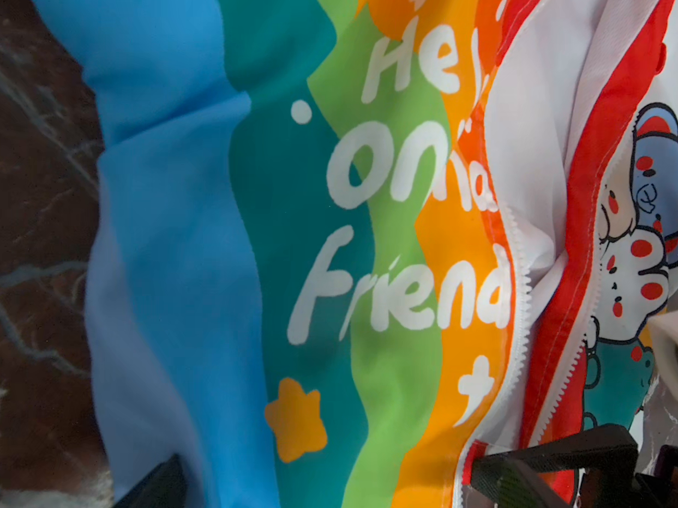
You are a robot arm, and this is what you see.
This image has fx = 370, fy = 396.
1. Fingertips to the zipper teeth at pixel [522, 282]: how far?
A) 11.5 centimeters B) 35.6 centimeters C) 20.2 centimeters
A
